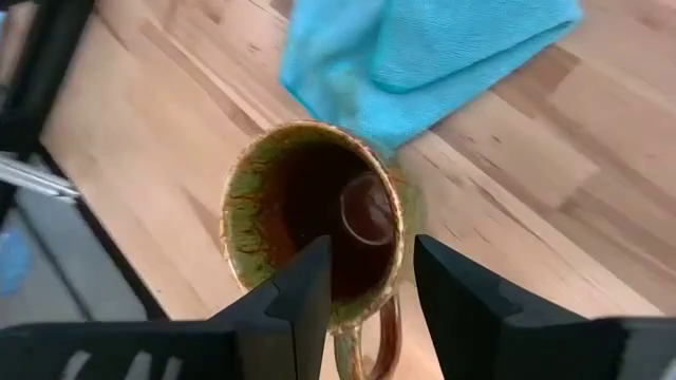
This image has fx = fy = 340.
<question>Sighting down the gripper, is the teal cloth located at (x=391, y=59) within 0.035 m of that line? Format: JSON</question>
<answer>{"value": false}</answer>
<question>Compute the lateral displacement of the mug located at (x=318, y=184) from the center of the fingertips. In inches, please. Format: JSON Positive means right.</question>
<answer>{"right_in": -1.1}</answer>
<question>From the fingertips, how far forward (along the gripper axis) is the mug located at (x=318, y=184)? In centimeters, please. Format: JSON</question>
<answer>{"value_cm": 13.2}</answer>
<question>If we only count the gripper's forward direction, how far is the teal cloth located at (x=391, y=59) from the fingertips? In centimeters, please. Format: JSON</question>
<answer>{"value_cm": 16.3}</answer>
